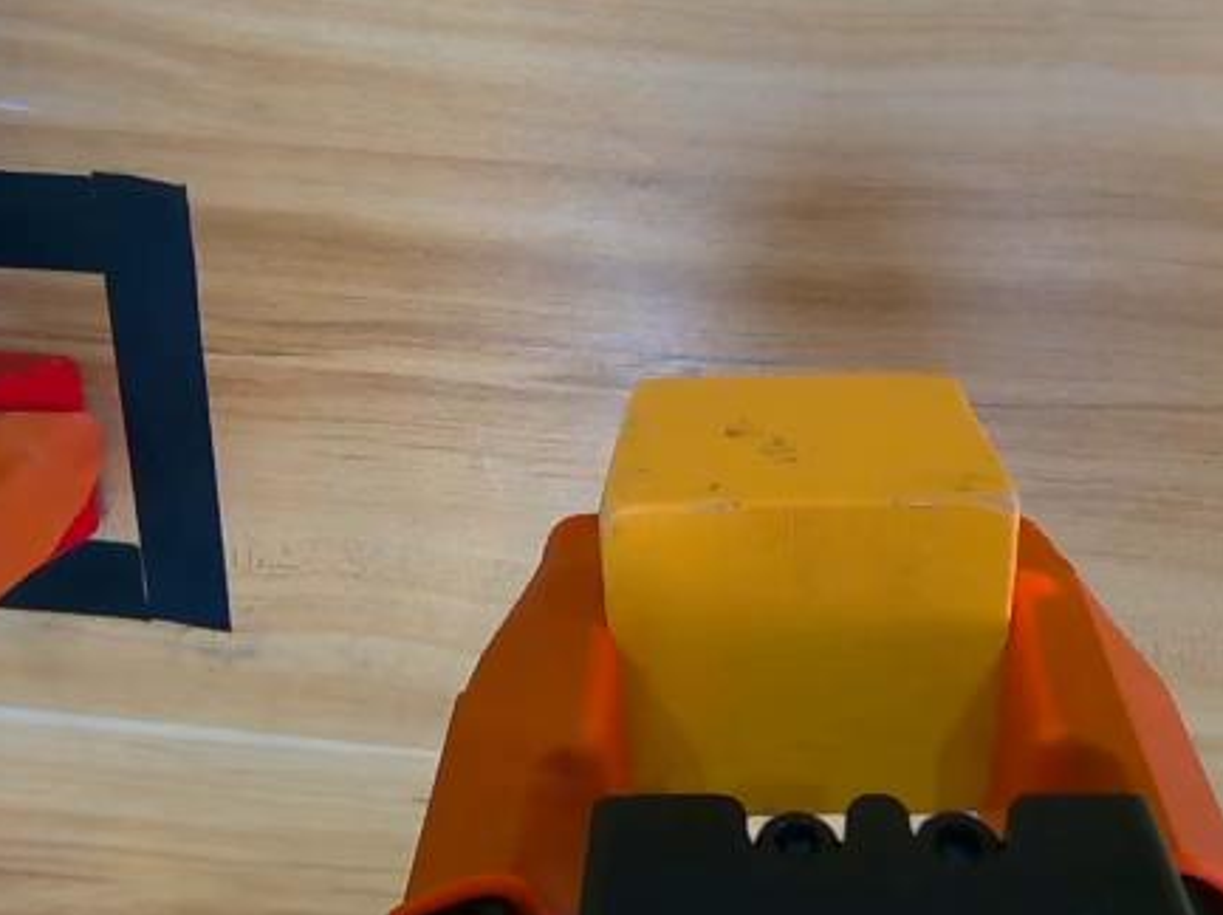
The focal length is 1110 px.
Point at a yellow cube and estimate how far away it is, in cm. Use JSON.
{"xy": [803, 526], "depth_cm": 11.3}
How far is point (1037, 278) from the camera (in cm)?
21.9
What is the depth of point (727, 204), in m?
0.22
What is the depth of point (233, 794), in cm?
27.7
